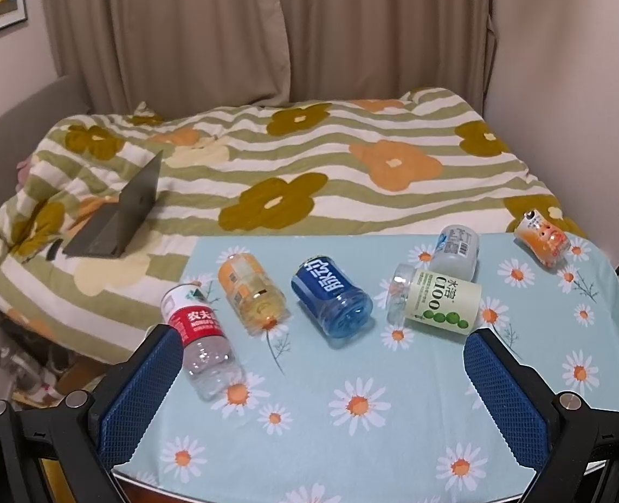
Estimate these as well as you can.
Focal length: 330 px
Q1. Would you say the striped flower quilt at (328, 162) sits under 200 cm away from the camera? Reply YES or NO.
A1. YES

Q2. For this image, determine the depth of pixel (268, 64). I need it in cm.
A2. 132.1 cm

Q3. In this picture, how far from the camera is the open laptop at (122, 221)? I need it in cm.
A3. 76.6 cm

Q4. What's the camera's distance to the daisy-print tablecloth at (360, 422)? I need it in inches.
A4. 12.5 in

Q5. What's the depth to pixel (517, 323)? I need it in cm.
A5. 37.6 cm

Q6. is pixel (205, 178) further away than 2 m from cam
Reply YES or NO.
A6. NO

